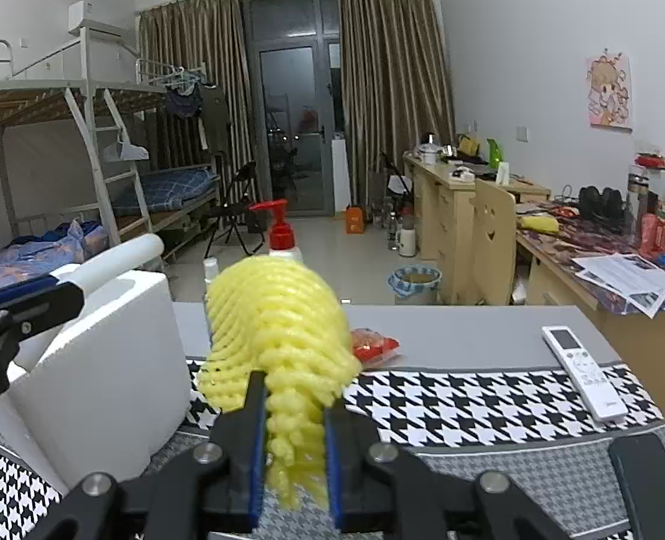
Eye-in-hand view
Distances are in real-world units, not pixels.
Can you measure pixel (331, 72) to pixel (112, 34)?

approximately 2.30m

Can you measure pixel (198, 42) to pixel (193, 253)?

approximately 2.28m

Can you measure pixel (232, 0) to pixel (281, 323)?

approximately 4.14m

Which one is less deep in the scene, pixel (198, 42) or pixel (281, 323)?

pixel (281, 323)

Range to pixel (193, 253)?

approximately 3.04m

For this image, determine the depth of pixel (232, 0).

approximately 2.97m

